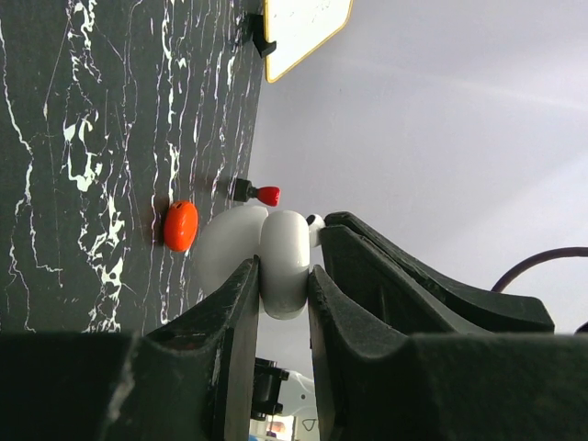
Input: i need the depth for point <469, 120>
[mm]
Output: 698
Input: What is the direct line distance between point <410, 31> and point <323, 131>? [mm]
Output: 243
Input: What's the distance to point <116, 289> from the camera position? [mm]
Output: 263
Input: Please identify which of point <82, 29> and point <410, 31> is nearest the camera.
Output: point <82, 29>
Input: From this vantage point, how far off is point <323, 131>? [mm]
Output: 732
